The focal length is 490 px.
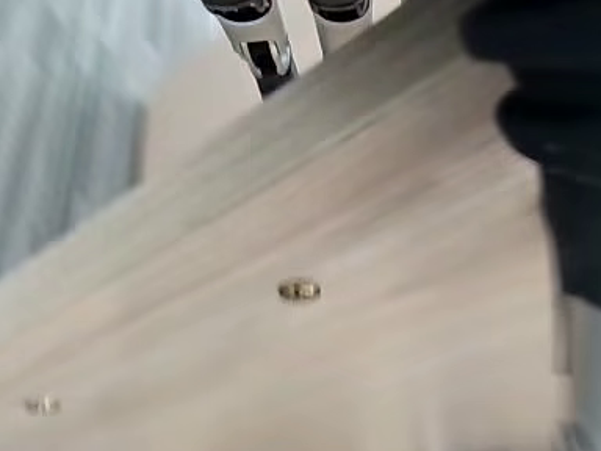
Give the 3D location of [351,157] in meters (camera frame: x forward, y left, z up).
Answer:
(0.087, -0.009, 0.012)

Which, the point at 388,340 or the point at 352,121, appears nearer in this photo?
the point at 352,121

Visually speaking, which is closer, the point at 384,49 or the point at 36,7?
the point at 384,49

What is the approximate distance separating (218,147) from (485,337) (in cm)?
11.3

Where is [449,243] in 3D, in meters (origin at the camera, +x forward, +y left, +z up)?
(0.105, -0.033, -0.004)

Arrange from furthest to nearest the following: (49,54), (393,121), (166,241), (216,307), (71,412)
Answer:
1. (49,54)
2. (71,412)
3. (216,307)
4. (166,241)
5. (393,121)

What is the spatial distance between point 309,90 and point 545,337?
12.9 cm

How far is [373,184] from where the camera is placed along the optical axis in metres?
0.09

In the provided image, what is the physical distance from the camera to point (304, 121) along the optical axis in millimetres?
90

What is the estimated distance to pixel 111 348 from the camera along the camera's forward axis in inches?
6.11

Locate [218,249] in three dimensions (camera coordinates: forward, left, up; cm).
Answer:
(11.1, 1.7, -0.5)

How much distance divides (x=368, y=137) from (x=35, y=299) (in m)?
0.10

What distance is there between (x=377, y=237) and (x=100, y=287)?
0.217 ft

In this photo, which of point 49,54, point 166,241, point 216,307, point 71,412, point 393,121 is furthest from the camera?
point 49,54

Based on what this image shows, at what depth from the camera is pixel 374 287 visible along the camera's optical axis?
0.13 metres

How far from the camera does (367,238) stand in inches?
4.21

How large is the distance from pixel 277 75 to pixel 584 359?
0.384ft

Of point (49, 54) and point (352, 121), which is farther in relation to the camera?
point (49, 54)

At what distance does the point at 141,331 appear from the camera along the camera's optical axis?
5.73 inches

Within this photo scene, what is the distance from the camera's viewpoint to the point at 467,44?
0.07 m

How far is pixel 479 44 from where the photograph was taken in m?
0.06

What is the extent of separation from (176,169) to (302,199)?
0.03m

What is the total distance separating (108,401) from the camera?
0.637 ft
